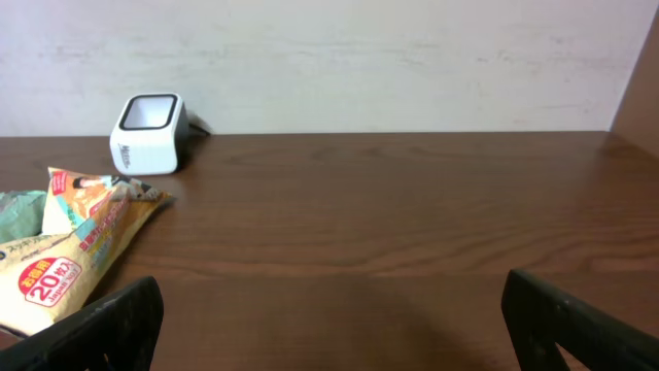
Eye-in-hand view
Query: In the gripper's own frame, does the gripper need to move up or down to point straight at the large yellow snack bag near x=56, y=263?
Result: down
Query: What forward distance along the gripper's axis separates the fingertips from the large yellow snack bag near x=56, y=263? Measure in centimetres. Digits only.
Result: 14.0
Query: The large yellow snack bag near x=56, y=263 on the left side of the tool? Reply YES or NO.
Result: YES
